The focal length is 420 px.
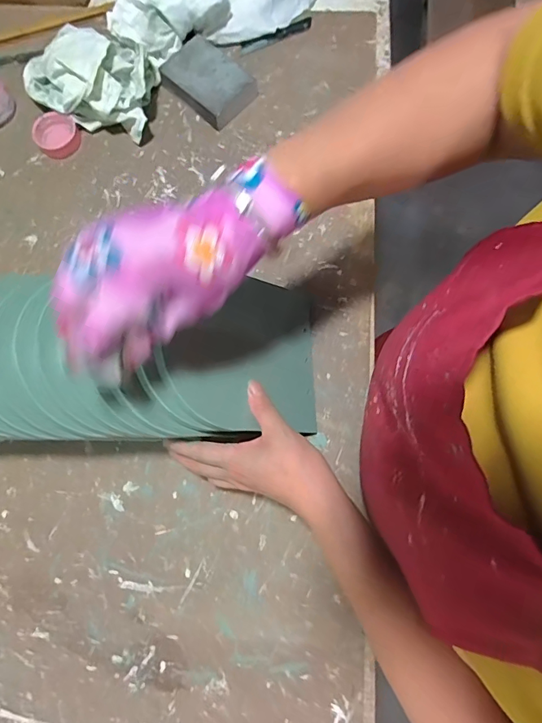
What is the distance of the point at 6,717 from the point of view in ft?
1.211

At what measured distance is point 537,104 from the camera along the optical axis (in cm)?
24.4

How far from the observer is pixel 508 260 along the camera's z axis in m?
0.236

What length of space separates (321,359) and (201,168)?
27.1cm

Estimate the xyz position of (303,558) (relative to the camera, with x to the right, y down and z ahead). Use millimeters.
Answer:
(30, 192, 405)

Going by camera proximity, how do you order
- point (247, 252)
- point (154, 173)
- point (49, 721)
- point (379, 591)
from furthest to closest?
point (154, 173) → point (49, 721) → point (379, 591) → point (247, 252)

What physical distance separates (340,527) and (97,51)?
0.537 metres

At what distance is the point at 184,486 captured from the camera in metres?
0.420

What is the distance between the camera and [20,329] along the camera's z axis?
0.326 meters

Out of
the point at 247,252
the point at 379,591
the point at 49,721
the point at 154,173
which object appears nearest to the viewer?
the point at 247,252

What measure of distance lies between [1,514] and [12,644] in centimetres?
12.0

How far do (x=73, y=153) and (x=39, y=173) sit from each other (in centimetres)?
4.8

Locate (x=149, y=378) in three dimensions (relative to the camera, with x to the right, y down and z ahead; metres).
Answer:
(-0.095, 0.014, 0.322)

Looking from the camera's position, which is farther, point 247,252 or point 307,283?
point 307,283

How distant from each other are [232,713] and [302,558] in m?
0.149

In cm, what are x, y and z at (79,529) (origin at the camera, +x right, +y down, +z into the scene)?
(-19.2, 16.9, 40.9)

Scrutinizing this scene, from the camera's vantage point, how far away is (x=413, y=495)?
0.242 m

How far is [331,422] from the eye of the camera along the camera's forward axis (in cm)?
43.6

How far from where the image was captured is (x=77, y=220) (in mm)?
494

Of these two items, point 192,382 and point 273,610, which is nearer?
point 192,382

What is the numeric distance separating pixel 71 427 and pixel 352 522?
23.5 centimetres

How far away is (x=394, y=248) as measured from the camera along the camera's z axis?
1.409m

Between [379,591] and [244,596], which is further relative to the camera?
[244,596]
